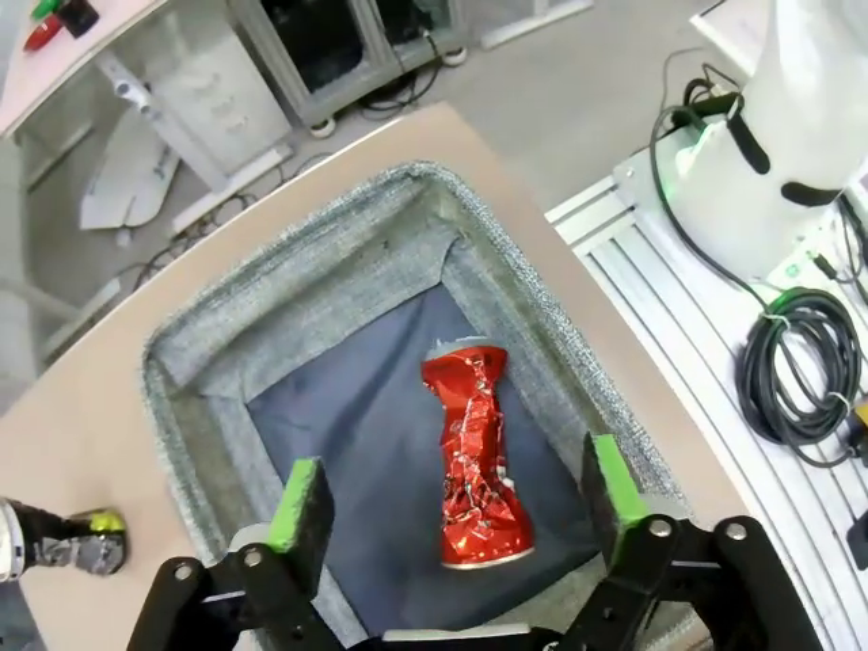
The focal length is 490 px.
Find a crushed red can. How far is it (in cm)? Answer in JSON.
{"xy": [486, 529], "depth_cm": 23.6}
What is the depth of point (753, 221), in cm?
35.5
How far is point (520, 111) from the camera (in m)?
1.345
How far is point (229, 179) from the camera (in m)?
1.450
